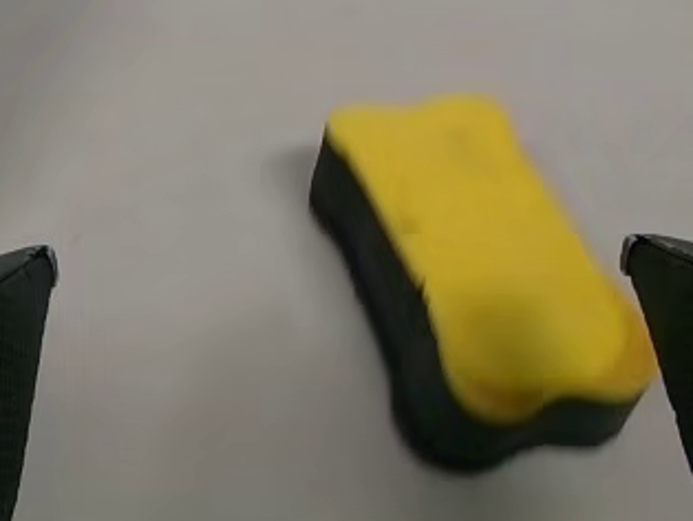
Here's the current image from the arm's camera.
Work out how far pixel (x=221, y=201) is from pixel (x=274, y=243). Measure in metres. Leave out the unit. 0.014
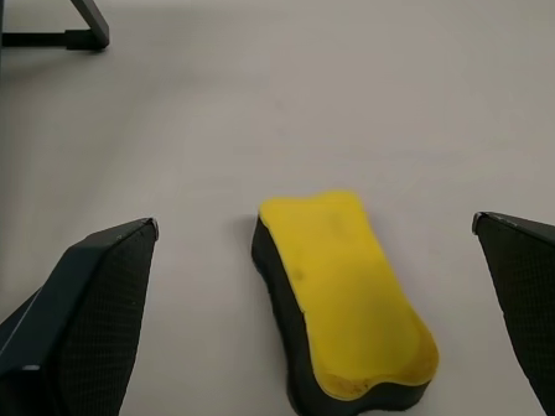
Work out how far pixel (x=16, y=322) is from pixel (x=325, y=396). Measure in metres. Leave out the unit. 0.070
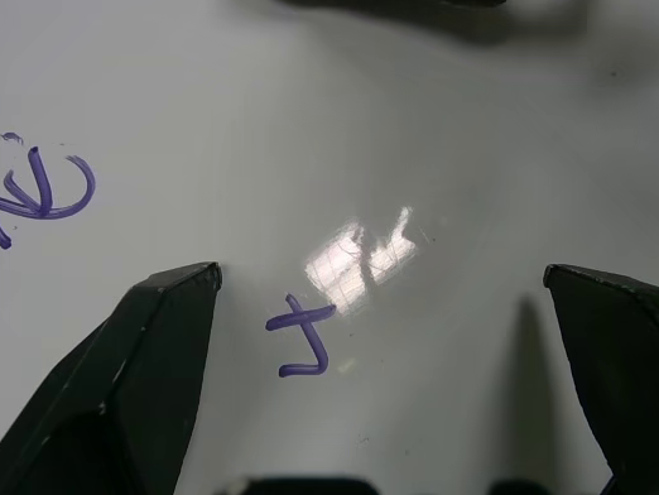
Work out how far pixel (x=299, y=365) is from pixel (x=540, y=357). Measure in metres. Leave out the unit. 0.052
